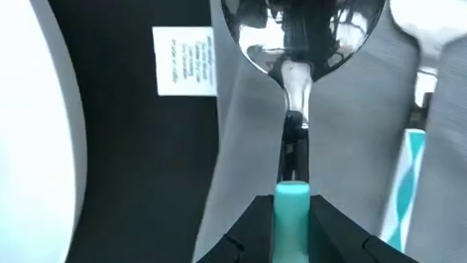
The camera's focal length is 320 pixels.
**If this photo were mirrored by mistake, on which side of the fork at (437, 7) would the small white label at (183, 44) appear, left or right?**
Right

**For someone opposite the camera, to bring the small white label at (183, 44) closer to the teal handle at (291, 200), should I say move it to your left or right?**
Left

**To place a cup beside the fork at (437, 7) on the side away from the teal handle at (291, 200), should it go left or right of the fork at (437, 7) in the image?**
Right

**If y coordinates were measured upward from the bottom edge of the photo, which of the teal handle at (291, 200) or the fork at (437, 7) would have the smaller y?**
The teal handle

